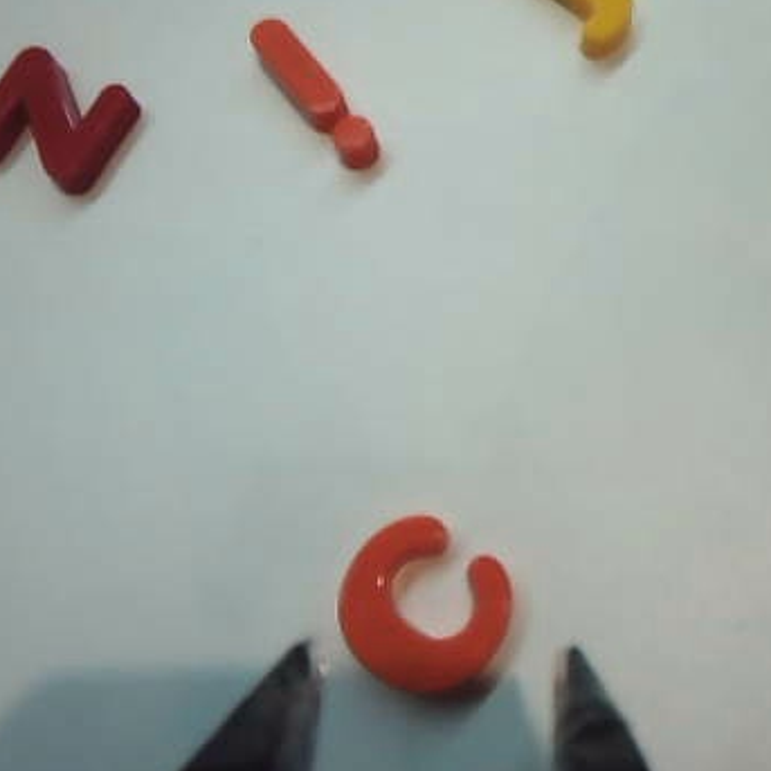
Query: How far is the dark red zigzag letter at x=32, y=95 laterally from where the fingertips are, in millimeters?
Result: 76mm to the left or so.
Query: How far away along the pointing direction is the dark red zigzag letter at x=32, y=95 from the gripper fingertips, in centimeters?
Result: The dark red zigzag letter at x=32, y=95: 10.1cm.
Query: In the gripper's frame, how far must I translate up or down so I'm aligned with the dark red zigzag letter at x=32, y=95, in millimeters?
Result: Move the gripper 22mm up.
